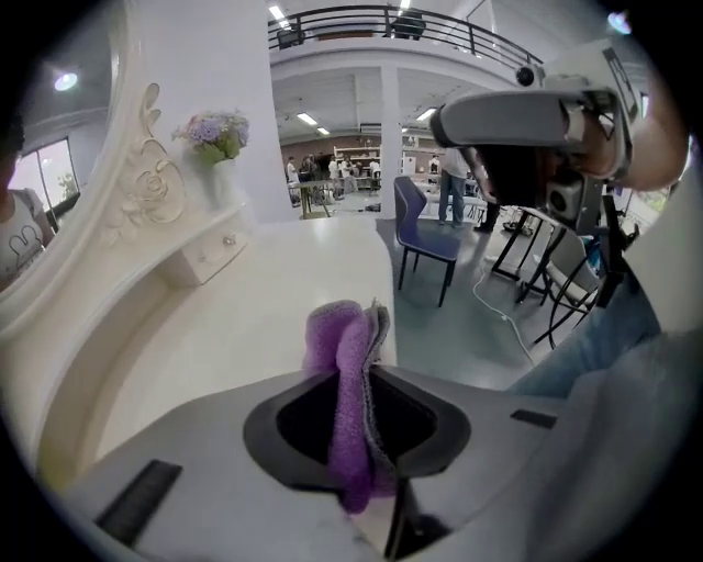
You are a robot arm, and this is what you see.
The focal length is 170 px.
[request] What's the range from the camera to the cloth at pixel x=342, y=356?
[reply] About 3.9 in.
[request] How far off is the surface at x=412, y=288 from whoever took this picture?
[reply] About 53.7 in.
[request] Camera distance of the grey floor at pixel x=462, y=317?
[reply] About 42.7 in.
[request] Which of the surface at x=452, y=179 or the blue chair at pixel x=426, y=234 is the shorter distance from the camera?
[reply] The blue chair at pixel x=426, y=234.
[request] what is distance of the tabletop at pixel x=220, y=328 to the camera
[reply] About 6.4 in.
[request] Is the surface at x=335, y=420 in front of the surface at x=397, y=189, as seen from the camera?
[reply] Yes.
[request] Compute the depth of the surface at x=260, y=200 in camera coordinates.
[reply] About 24.2 in.
